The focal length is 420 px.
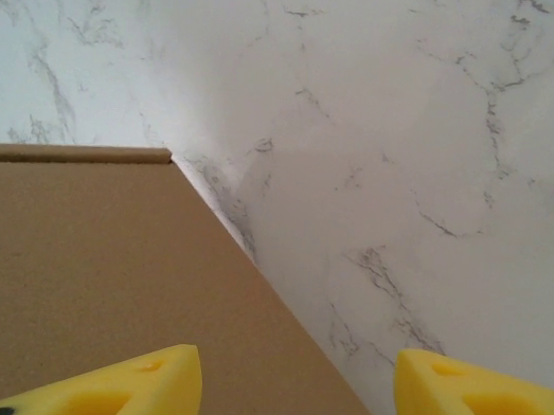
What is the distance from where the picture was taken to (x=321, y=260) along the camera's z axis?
8.65 inches

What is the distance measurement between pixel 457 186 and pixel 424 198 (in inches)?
0.59

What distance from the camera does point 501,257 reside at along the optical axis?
0.166 meters

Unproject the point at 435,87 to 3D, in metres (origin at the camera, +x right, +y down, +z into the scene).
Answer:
(0.068, -0.052, 0.175)

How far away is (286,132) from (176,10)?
0.389 feet

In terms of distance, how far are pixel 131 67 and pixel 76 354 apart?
0.738ft

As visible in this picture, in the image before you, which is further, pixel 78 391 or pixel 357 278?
pixel 357 278

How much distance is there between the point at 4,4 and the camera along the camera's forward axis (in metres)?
0.417

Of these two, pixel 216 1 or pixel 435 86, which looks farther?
pixel 216 1

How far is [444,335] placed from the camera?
0.183 metres

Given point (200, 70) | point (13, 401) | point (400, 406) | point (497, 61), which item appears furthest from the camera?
point (200, 70)

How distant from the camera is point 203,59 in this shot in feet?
0.847

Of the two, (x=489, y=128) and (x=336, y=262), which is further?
(x=336, y=262)

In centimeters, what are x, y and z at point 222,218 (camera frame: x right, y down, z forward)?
(-3.3, 0.7, 26.2)

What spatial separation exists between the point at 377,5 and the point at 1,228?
182 millimetres

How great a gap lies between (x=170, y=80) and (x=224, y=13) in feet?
0.199

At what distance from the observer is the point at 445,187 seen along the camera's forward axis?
0.580ft

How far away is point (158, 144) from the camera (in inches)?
11.52

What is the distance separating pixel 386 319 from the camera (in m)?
0.200

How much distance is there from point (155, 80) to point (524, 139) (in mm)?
231

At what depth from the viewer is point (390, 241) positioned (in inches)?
7.68

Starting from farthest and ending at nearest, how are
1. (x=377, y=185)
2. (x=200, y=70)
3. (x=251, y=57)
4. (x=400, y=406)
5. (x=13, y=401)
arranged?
(x=200, y=70)
(x=251, y=57)
(x=377, y=185)
(x=400, y=406)
(x=13, y=401)

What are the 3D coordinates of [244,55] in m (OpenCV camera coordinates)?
(-0.019, -0.087, 0.238)
